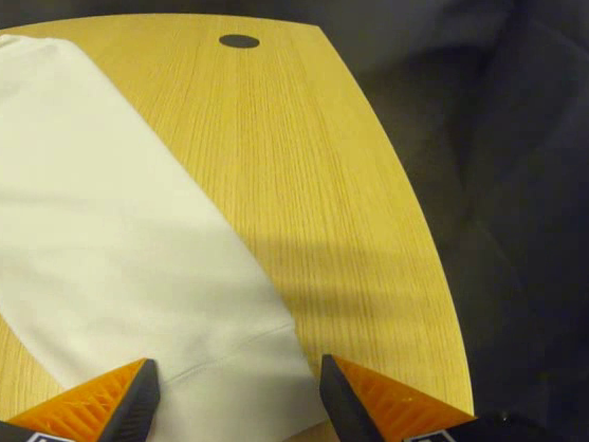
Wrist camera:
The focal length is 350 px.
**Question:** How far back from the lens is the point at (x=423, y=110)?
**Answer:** Roughly 24.6 in from the viewpoint.

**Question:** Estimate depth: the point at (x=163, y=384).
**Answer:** Around 5.2 in.

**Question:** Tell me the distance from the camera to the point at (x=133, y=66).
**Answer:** That's 11.8 in.

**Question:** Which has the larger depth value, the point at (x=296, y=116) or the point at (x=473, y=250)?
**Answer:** the point at (x=473, y=250)

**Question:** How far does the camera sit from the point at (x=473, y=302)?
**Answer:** It's 21.7 in away.

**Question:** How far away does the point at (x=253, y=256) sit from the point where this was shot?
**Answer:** Roughly 7.5 in from the viewpoint.

